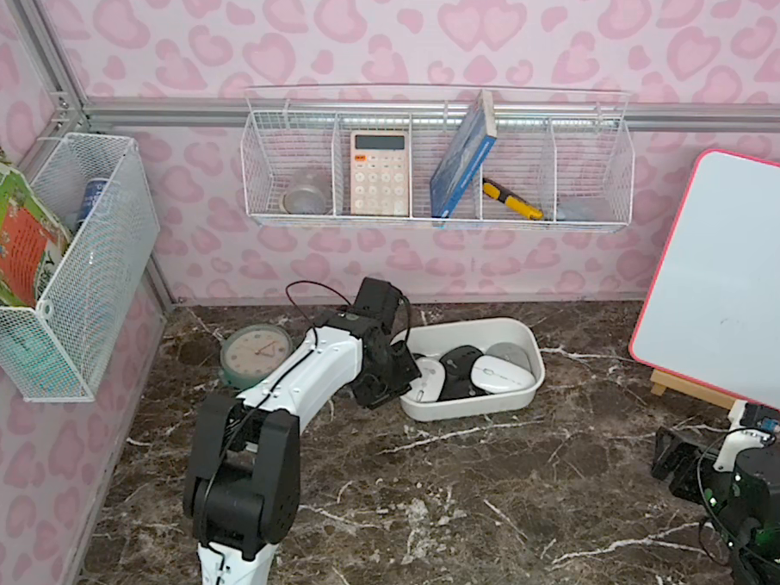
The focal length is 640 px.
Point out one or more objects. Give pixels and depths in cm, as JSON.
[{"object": "blue book", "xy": [465, 156], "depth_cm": 90.7}, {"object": "blue can in basket", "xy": [93, 186], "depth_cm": 89.5}, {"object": "yellow utility knife", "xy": [510, 201], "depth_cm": 99.1}, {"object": "clear tape roll", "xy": [300, 199], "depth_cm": 99.6}, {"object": "green red snack bag", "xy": [14, 241], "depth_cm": 76.4}, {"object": "white mesh side basket", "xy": [62, 348], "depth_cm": 74.4}]
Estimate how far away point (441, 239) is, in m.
1.18
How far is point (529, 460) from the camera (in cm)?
101.2
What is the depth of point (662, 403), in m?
1.08
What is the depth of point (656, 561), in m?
0.91
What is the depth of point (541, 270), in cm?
122.3
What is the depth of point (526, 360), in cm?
109.6
